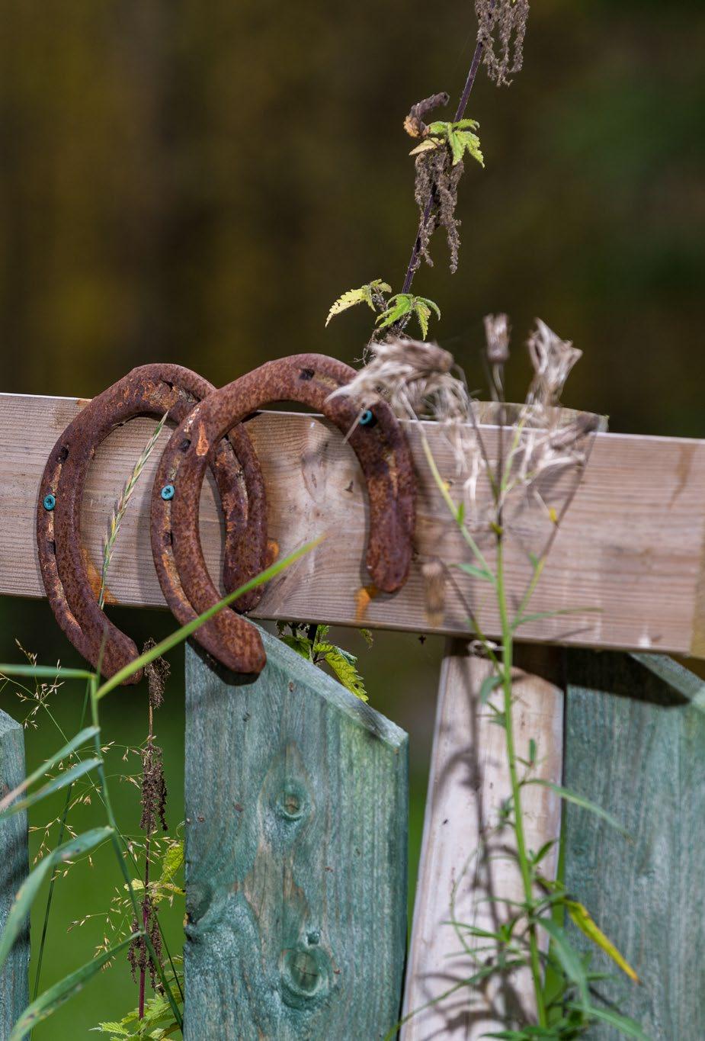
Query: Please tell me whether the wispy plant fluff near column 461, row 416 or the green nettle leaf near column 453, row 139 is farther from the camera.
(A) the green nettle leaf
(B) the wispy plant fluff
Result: A
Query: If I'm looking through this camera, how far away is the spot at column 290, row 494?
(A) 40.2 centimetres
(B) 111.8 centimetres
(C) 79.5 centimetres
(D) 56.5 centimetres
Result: C
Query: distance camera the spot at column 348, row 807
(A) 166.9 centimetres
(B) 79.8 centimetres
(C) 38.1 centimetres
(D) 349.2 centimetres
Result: B
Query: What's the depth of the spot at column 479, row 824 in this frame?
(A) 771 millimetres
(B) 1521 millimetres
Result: A
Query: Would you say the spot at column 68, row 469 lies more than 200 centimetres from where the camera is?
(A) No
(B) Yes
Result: A
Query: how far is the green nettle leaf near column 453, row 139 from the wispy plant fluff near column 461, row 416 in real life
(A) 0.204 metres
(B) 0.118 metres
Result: A
